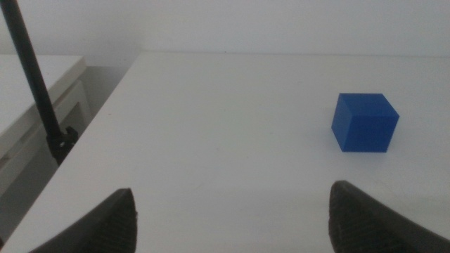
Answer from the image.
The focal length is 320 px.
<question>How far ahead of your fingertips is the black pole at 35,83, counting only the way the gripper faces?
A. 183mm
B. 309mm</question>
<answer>B</answer>
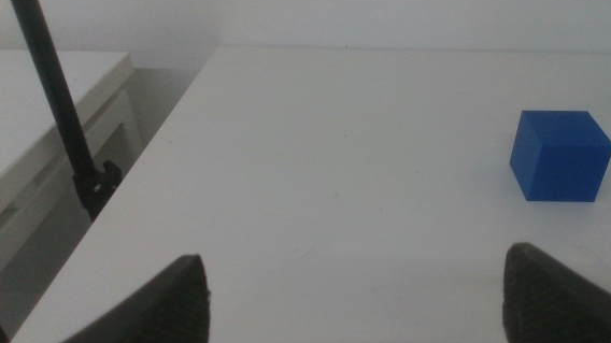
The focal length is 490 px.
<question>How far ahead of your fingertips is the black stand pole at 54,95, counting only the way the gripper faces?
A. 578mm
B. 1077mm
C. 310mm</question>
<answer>C</answer>
